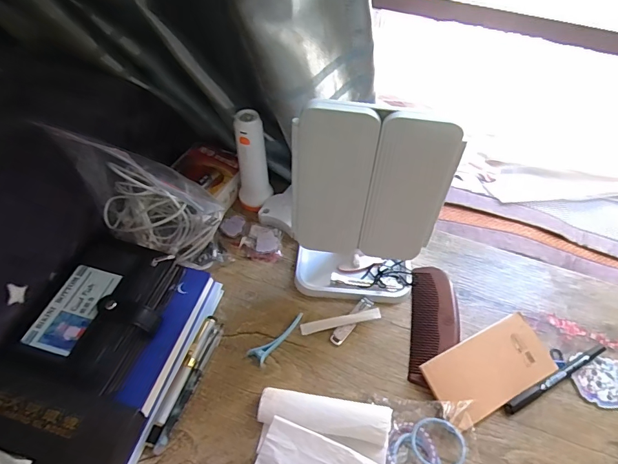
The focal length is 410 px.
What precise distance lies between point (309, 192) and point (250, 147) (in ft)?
0.453

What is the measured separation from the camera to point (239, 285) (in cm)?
49.5

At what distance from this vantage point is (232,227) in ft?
1.779

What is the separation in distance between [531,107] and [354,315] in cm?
84.9

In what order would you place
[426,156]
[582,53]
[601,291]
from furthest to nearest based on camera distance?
1. [582,53]
2. [601,291]
3. [426,156]

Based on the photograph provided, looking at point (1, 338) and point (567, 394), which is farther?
point (567, 394)

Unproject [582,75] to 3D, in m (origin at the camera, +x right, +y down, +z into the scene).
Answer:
(0.655, -0.375, 0.954)

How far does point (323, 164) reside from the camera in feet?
1.185

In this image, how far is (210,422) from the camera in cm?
39.8

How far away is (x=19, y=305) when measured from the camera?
390mm

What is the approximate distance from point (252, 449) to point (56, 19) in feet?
1.511

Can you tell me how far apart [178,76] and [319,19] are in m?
0.203

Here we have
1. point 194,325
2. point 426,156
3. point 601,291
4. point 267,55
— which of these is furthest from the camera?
point 601,291

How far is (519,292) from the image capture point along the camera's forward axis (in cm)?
49.3

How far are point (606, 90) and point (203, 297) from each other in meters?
1.067

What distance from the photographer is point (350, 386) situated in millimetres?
424

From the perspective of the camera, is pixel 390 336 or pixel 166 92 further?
pixel 166 92

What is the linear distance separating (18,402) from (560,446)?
486 mm

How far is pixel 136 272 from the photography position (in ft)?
1.405

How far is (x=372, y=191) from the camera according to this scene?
0.379 m

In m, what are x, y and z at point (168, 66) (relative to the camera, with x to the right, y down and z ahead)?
(-0.170, -0.200, 0.501)

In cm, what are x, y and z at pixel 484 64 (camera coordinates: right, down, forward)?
(42.9, -40.9, 98.4)

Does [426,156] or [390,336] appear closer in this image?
[426,156]
